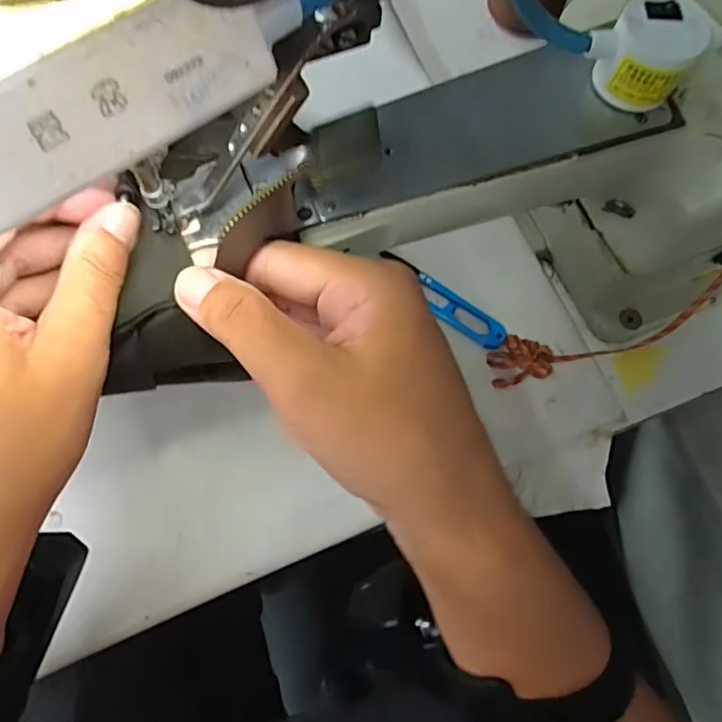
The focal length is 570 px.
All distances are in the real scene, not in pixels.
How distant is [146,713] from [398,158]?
1.403 feet

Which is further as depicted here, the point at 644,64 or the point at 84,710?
the point at 84,710

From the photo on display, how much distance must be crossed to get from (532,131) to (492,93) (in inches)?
1.01

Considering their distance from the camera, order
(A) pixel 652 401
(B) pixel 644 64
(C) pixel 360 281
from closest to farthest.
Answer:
(C) pixel 360 281
(B) pixel 644 64
(A) pixel 652 401

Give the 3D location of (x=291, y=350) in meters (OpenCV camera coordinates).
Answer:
(-0.023, -0.003, 0.186)

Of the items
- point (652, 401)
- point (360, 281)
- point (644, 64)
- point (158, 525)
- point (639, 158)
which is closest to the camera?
point (360, 281)

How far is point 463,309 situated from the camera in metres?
0.371

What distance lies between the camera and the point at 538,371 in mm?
349

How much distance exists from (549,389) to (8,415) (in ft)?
0.934

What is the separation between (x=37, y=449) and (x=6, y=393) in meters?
0.021

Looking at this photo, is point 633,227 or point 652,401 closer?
point 633,227

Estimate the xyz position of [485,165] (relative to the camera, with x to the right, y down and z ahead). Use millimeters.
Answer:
(54, -85, 250)

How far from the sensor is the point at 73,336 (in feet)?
0.638

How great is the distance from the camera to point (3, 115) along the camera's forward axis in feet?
0.323

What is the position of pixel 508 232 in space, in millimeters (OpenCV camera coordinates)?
(100, -88, 391)

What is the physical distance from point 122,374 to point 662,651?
0.789m

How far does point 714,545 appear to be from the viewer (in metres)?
0.585

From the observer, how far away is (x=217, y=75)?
11.8 cm

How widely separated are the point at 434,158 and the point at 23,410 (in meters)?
0.187

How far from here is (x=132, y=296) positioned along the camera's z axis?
0.711 ft

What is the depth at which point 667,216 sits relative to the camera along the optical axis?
299mm

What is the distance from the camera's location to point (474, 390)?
350mm

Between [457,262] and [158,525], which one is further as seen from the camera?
[457,262]
